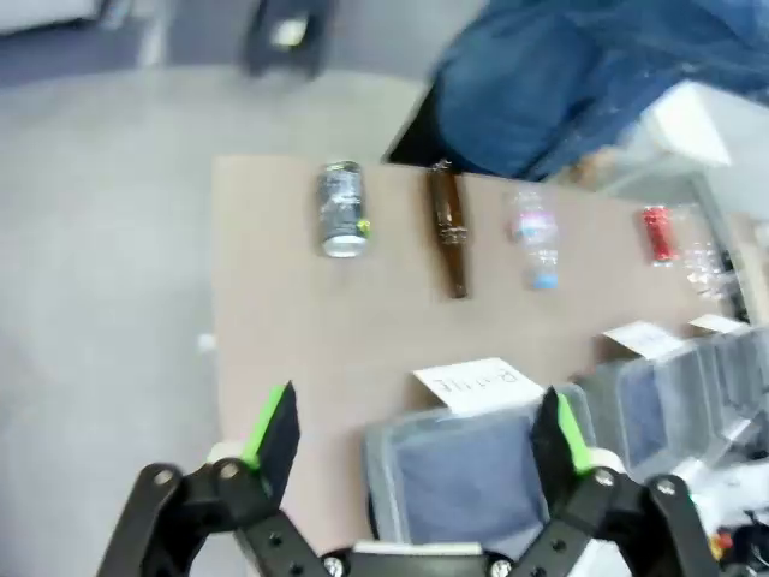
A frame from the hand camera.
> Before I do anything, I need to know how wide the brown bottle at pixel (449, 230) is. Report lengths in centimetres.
4.0 centimetres
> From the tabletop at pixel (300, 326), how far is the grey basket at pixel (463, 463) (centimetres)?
26.2 centimetres
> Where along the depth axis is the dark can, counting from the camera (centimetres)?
50.9 centimetres
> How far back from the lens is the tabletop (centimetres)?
49.7 centimetres
